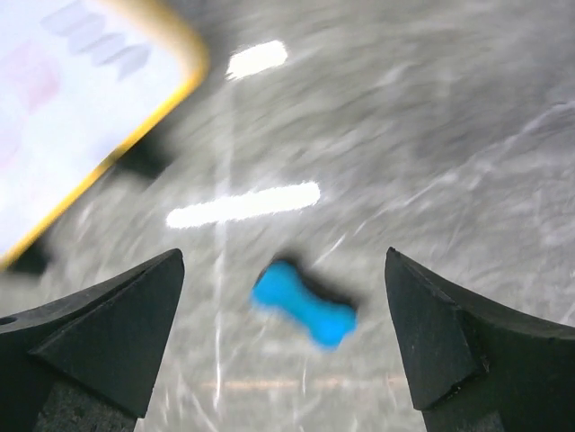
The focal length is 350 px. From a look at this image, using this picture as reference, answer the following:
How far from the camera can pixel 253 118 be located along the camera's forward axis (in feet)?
0.69

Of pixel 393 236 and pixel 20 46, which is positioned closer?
pixel 20 46

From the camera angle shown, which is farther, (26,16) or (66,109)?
(66,109)

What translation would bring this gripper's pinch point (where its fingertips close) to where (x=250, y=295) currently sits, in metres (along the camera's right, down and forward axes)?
(-0.028, 0.043, 0.118)

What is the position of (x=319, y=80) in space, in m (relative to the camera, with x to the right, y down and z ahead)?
(0.014, -0.073, 0.194)

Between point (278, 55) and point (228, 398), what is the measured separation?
293 mm

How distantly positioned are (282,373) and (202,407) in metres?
0.10

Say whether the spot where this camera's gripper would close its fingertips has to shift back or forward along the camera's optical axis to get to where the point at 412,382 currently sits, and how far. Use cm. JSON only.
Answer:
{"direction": "back", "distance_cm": 3.7}

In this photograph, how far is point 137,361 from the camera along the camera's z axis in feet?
0.36

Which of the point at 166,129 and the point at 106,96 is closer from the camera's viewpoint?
the point at 106,96

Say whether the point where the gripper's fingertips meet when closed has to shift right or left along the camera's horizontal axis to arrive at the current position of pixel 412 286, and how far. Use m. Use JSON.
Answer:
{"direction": "right", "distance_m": 0.043}

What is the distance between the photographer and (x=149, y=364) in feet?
0.39

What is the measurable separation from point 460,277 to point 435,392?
0.494 ft

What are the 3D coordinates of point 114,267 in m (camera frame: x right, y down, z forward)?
(-0.144, 0.043, 0.281)

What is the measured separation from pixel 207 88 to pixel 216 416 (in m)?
0.30

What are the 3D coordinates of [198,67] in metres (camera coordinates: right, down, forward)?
(-0.049, -0.074, 0.177)

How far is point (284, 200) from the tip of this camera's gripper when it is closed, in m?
0.08

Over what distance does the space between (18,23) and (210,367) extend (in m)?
0.27

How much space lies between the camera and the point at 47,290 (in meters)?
0.31

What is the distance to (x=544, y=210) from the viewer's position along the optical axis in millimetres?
200

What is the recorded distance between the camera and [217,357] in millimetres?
303

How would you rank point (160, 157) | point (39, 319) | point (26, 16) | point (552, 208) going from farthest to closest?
1. point (160, 157)
2. point (552, 208)
3. point (26, 16)
4. point (39, 319)

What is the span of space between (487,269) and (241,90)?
0.19 m

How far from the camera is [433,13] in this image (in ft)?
0.56

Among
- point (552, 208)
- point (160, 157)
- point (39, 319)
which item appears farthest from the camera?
point (160, 157)

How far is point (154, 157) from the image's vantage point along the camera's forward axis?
0.23 m

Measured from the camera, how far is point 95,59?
159mm
